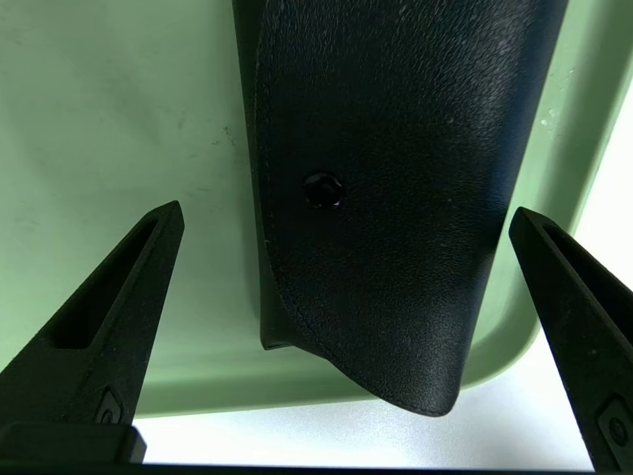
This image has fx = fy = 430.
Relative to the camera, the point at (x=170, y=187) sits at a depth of 13.4 cm.
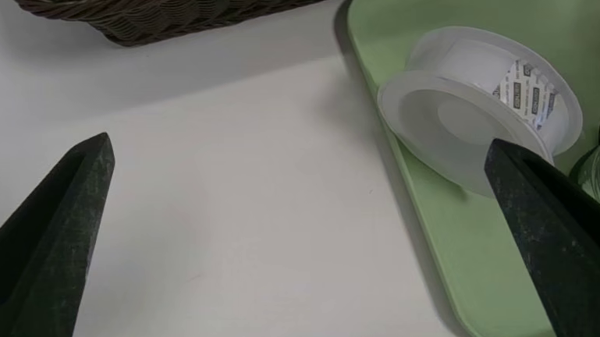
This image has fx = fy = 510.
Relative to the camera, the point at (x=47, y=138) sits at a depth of 34.2 cm.
